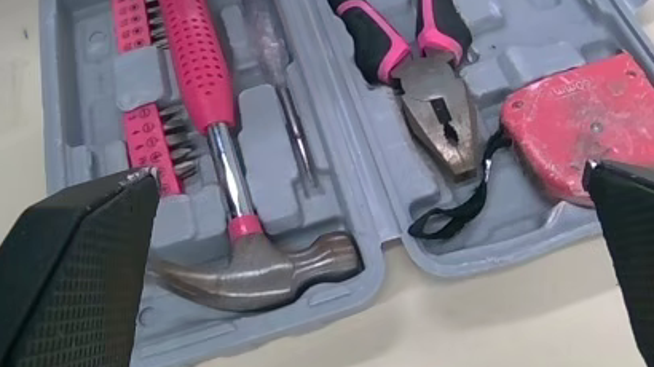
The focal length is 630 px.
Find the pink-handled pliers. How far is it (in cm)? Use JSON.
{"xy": [431, 93], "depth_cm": 25.2}
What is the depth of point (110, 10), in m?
0.311
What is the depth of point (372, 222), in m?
0.228
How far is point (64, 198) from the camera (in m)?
0.079
